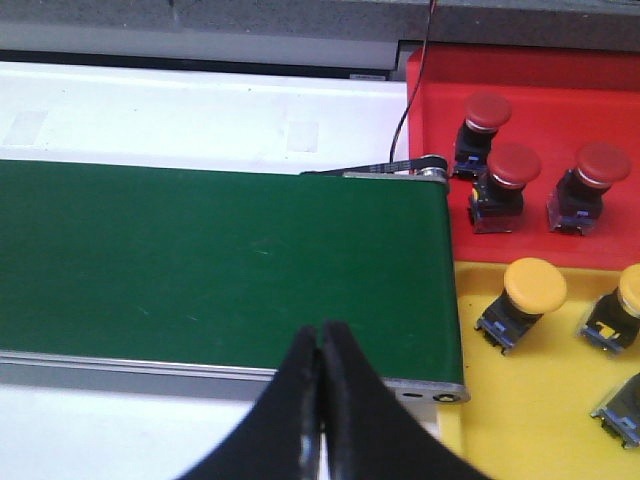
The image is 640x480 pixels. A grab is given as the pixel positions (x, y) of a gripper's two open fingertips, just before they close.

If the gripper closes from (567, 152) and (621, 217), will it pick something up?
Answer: Yes

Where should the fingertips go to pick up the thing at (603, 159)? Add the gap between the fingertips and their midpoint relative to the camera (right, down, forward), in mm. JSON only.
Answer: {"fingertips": [[551, 166], [625, 204]], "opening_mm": 59, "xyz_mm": [210, -34, 385]}

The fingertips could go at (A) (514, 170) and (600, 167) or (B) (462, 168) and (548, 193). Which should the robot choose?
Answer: B

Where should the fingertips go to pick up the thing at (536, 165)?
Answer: [[466, 172], [541, 200]]

